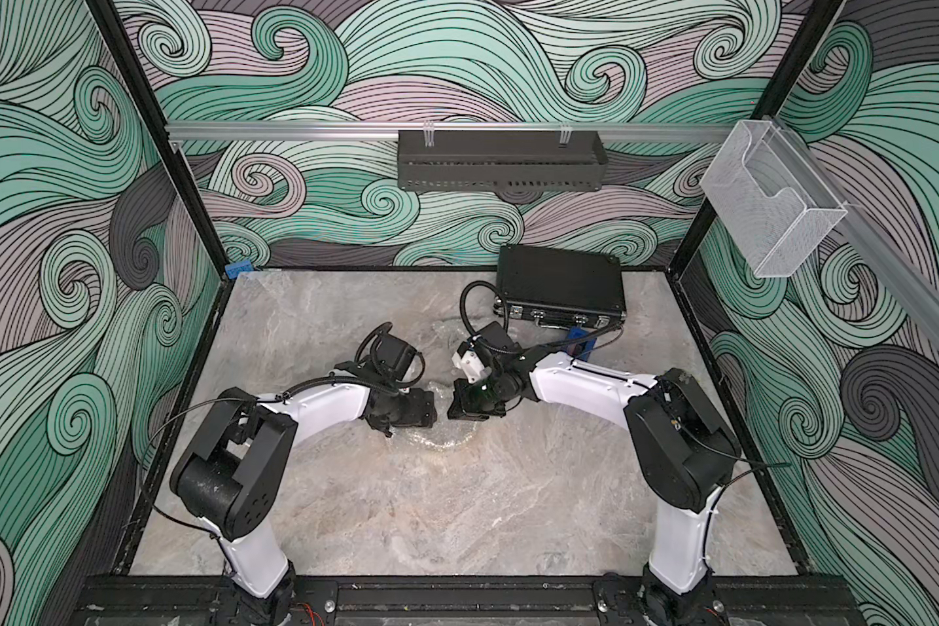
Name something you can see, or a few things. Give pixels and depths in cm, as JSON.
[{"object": "black base rail", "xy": [207, 592], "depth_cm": 76.0}, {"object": "blue corner clip", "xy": [233, 270], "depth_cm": 124.5}]
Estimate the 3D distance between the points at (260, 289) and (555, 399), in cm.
82.3
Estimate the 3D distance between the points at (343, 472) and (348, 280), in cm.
50.0
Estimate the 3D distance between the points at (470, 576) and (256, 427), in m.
0.481
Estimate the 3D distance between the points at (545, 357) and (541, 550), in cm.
35.9
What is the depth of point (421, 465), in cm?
90.5
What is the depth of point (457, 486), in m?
0.876
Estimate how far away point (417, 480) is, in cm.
88.9
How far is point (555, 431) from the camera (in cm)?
94.8
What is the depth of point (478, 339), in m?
0.769
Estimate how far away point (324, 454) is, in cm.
91.8
